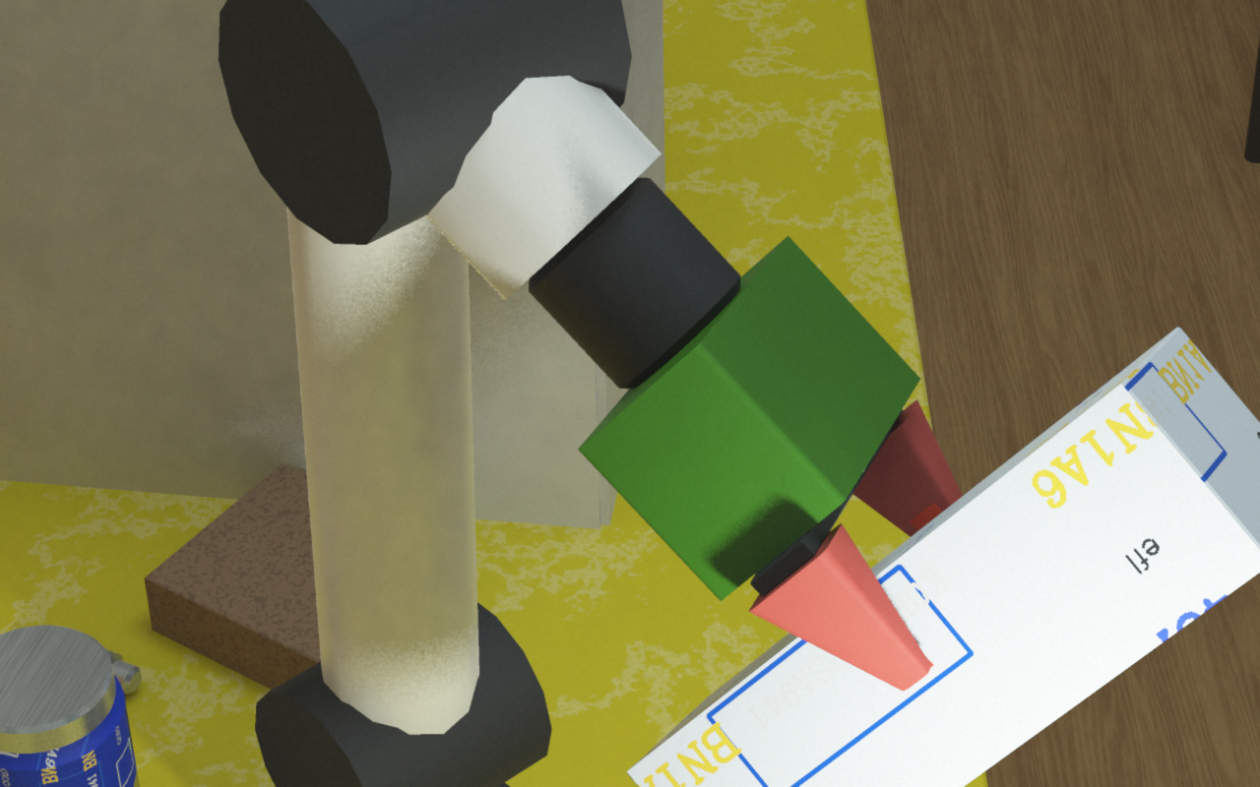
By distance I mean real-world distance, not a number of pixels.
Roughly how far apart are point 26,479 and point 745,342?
765mm

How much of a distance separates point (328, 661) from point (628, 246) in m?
0.38

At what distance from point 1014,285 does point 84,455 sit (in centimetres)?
187.9

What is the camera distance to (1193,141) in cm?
349.3

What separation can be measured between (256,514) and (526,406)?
144mm

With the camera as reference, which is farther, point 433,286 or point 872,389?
point 433,286

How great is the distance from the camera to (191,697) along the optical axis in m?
1.43

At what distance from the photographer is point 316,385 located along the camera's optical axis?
110.7 centimetres

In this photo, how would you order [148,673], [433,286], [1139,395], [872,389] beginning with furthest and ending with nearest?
[148,673] → [433,286] → [872,389] → [1139,395]

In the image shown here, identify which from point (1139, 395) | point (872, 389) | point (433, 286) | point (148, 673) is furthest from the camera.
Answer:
point (148, 673)

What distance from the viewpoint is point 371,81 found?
0.85 m

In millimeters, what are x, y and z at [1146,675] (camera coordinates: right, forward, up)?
(481, 2786, -263)

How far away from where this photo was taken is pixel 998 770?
269.1cm

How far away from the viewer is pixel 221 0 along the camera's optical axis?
135.4 centimetres

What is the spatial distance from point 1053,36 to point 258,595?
2.42m

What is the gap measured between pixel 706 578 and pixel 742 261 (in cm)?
82.9

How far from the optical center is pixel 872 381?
3.016 feet

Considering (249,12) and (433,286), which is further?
(433,286)

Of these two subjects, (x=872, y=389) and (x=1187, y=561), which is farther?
(x=872, y=389)

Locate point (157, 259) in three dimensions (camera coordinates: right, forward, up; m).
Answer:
(-0.230, 1.451, 0.065)

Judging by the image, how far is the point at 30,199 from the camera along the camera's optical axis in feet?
4.72

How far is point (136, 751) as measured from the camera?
4.586 ft

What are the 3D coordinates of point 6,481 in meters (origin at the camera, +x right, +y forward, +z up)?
(-0.325, 1.556, -0.046)
